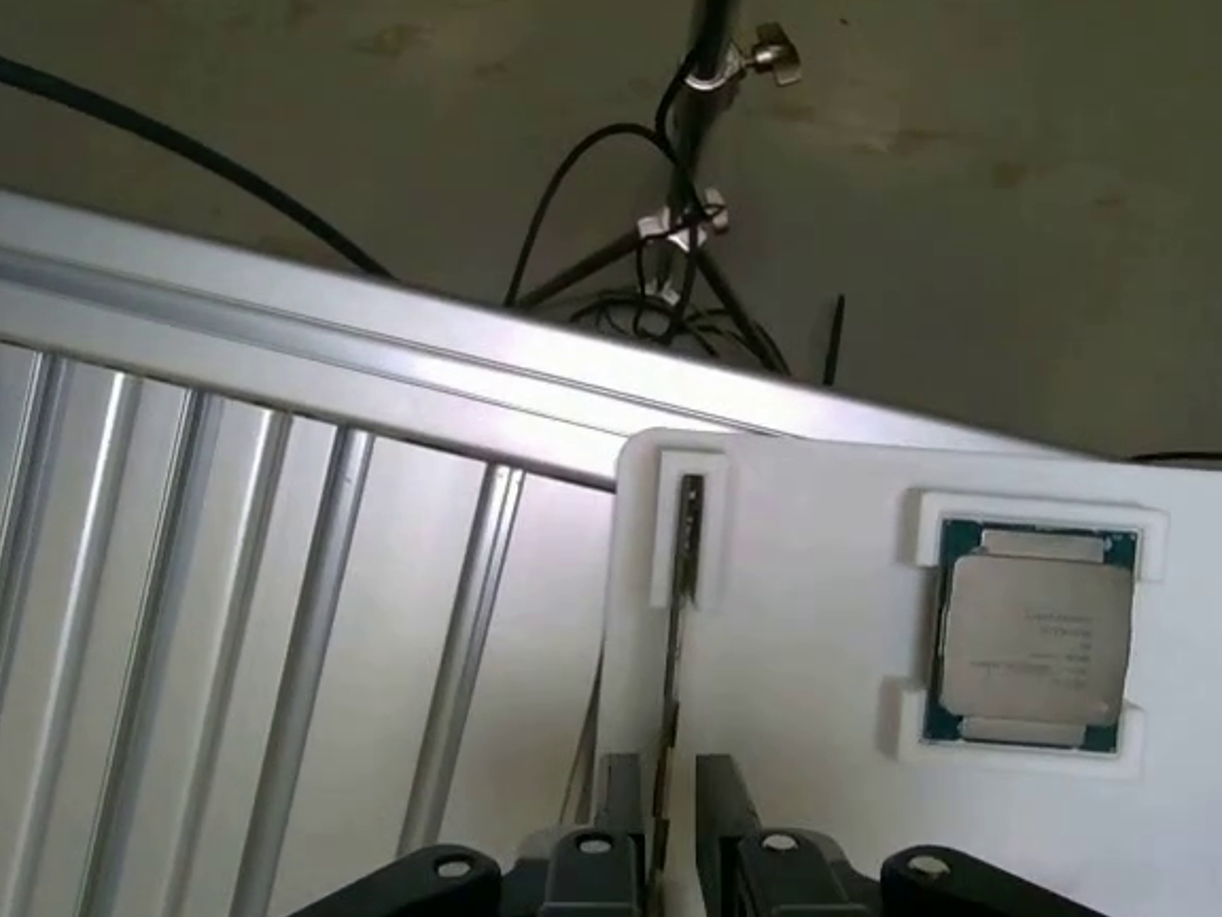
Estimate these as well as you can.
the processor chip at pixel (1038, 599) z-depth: 19.1 cm
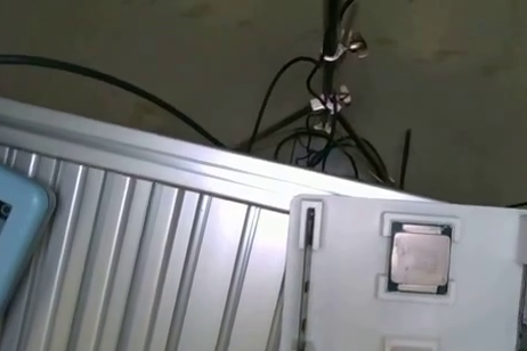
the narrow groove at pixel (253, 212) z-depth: 35.5 cm
